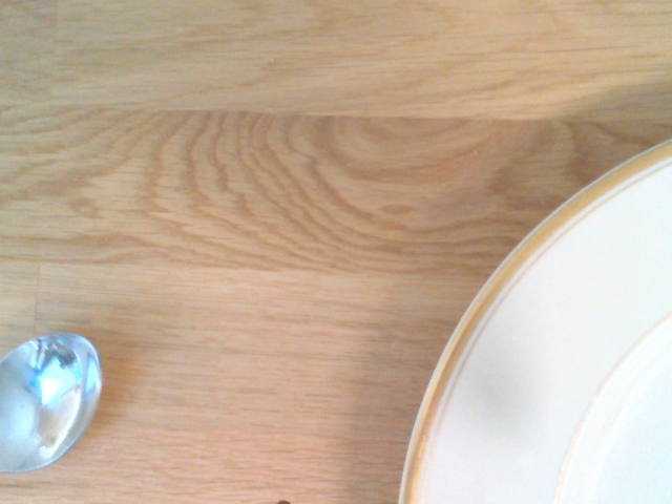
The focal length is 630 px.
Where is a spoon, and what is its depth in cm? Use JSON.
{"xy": [44, 399], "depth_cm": 18.3}
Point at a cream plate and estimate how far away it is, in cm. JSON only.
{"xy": [546, 389], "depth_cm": 17.5}
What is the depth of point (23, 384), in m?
0.182
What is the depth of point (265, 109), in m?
0.202
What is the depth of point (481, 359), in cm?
17.3
